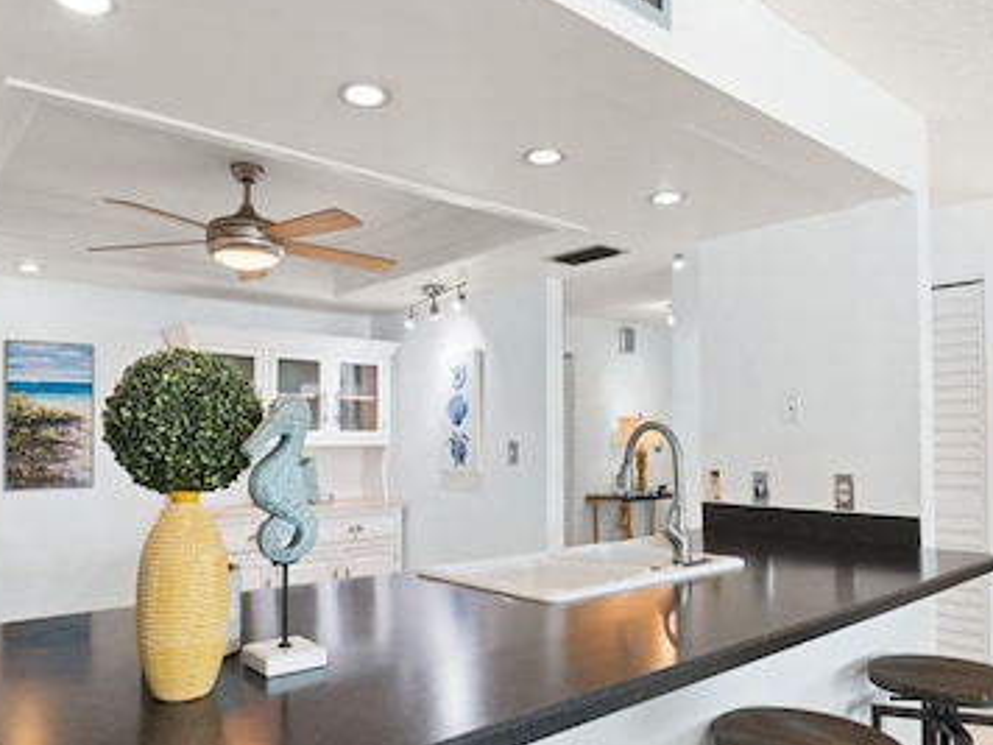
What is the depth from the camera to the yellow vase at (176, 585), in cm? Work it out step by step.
Edges: (181, 492), (181, 702)
Actual size parallel to the image plane ~ 28.3 cm
Size in pixels = 702 - 492 = 210 px
Focal length ~ 800 px
Distance = focal length * actual size / size in pixels = 800 * 28.3 / 210 = 107.8 cm
